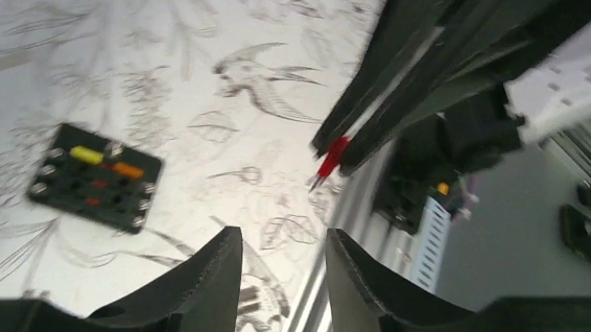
<question>What distance along the pointing axis separates the jaws from the red blade fuse at column 332, row 159?</question>
<answer>0.008 meters</answer>
<question>How far to the left or right of where the gripper is pointing is the red blade fuse at column 332, row 159?
a. right by 0.021 meters
b. left by 0.021 meters</question>
<answer>a. right by 0.021 meters</answer>
<question>Find the left/right offset of the yellow fuse at column 93, row 158 relative to the tips of the gripper.
a. left by 0.139 meters
b. right by 0.139 meters</question>
<answer>a. left by 0.139 meters</answer>
